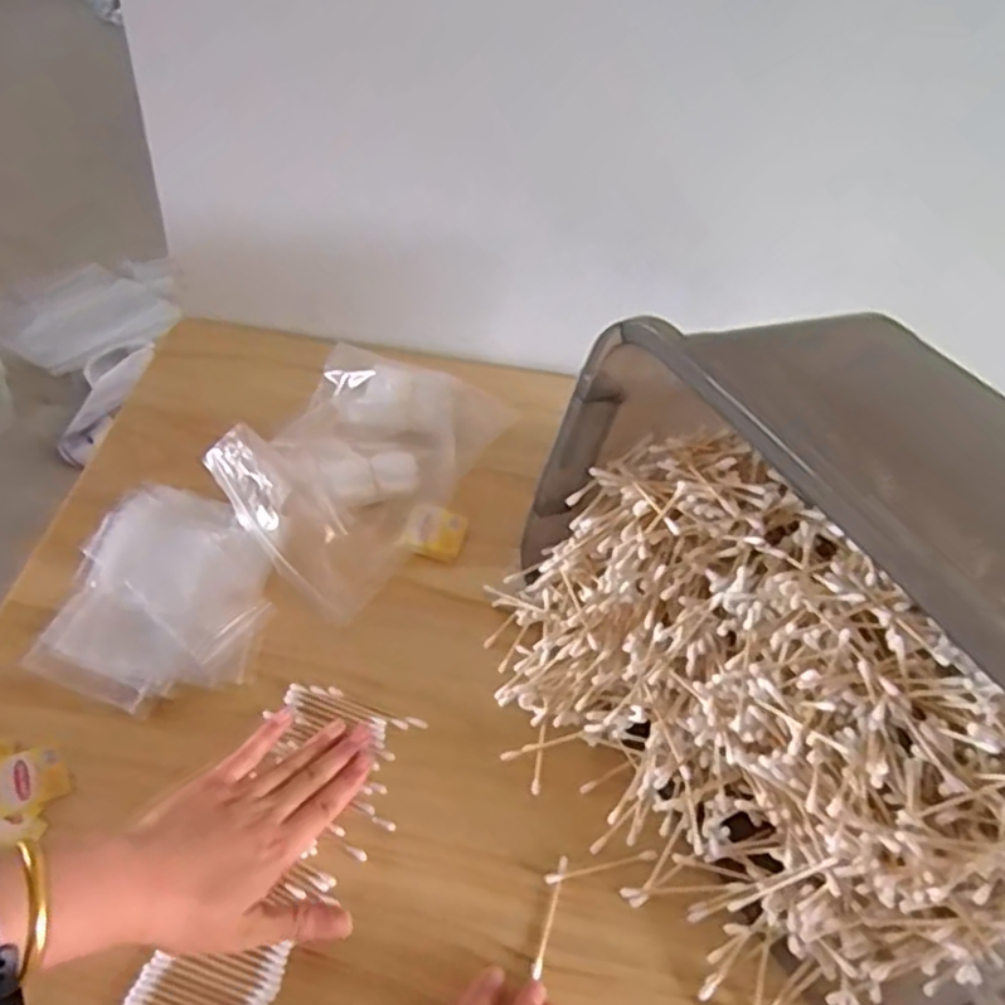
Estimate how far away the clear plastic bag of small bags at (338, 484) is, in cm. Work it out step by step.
Opposite edges: (460, 380), (279, 575)
True size ≈ 22.0 cm
Apparent size = √((460 − 279)² + (575 − 380)²) = 266 px
Focal length ≈ 820 px
Distance from the camera = focal length × true size ÷ apparent size = 820 × 22.0 ÷ 266 = 67.8 cm
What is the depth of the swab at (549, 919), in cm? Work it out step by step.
Opposite edges: (564, 856), (532, 981)
True size ≈ 7.6 cm
Apparent size = √((564 − 532)² + (981 − 856)²) = 129 px
Distance from the camera = focal length × true size ÷ apparent size = 820 × 7.6 ÷ 129 = 48.3 cm
